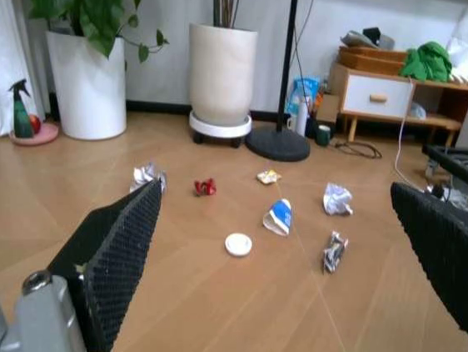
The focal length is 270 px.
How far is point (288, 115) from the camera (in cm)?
207.8
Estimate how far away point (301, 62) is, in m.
2.024
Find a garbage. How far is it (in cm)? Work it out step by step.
Pixel: (337, 198)
Edges: (323, 198), (351, 198)
Size in pixels = 351 − 323 = 28 px
Actual size ≈ 11.9 cm
Depth = focal length × actual size / size in pixels = 270 × 11.9 / 28 = 114.8 cm
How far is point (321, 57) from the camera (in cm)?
203.4
